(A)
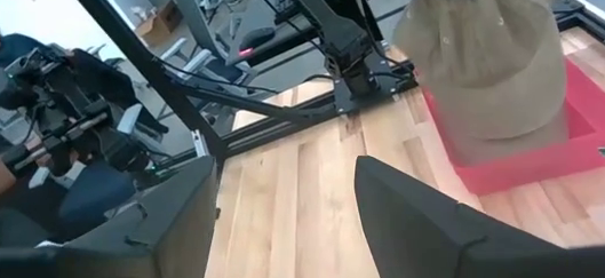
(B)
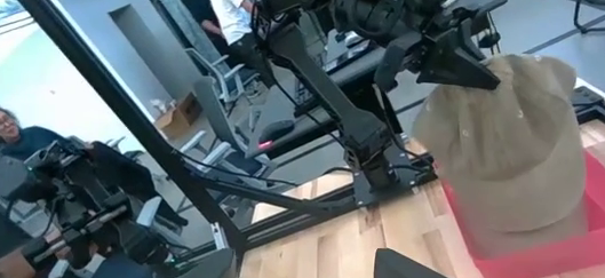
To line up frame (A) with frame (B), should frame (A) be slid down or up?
down
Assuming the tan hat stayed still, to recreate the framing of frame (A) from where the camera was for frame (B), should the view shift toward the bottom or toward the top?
toward the bottom
